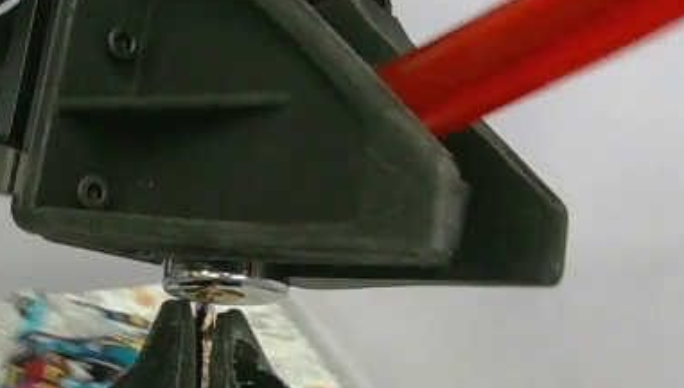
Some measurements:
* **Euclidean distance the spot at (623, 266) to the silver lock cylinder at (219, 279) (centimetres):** 65
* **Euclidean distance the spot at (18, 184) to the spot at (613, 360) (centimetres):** 68
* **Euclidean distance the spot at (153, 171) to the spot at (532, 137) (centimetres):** 69
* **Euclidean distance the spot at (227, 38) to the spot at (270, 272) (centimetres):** 4
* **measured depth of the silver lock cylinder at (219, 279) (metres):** 0.13
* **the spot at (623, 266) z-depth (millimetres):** 726
